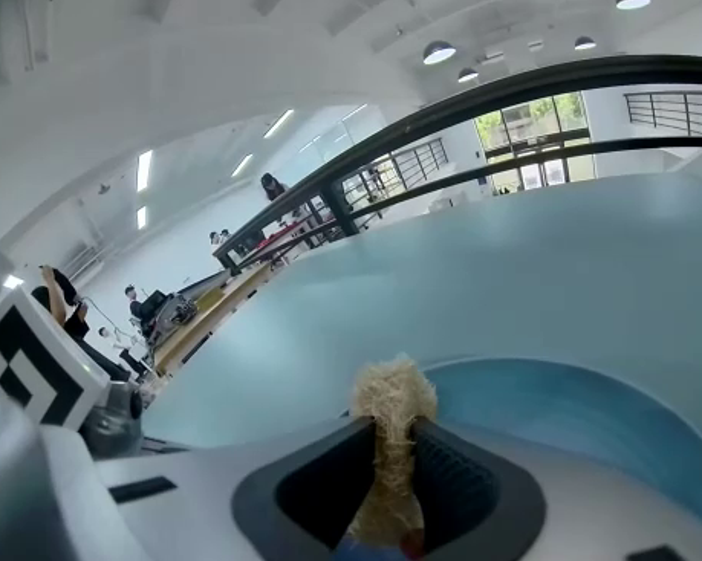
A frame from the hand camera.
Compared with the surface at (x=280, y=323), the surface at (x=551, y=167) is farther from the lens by 365 cm.
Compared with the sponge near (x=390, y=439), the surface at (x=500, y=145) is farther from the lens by 464 cm.
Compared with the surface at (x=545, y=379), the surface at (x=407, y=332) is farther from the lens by 14 cm.
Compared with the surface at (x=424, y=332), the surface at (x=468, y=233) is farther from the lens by 14 cm.
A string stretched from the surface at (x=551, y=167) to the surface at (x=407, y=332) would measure 684 cm.
